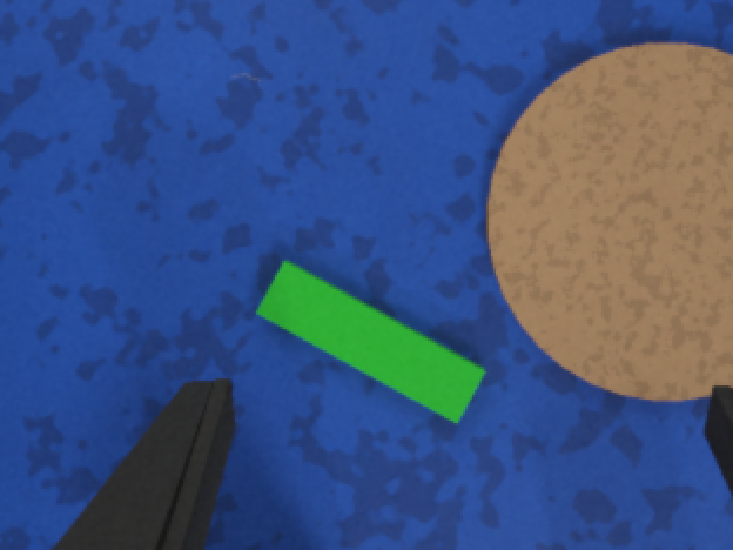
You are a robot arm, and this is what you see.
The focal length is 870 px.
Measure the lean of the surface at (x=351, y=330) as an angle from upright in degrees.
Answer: 90
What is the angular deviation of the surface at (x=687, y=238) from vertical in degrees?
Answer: 90
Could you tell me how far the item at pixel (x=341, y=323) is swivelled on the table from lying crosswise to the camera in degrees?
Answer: 29
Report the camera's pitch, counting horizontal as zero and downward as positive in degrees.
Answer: 85
